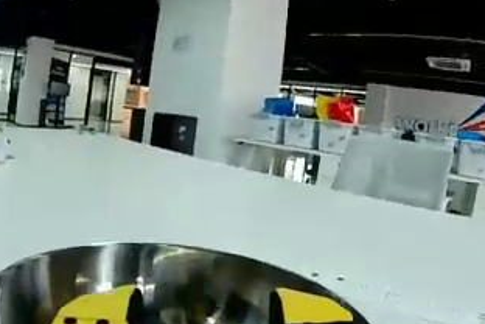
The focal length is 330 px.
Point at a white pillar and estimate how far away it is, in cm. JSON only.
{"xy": [224, 11], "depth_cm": 289.0}
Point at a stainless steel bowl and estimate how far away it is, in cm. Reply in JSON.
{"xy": [202, 296], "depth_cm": 18.6}
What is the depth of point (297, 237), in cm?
51.4
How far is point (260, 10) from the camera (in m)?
3.163
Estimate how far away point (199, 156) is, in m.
2.964
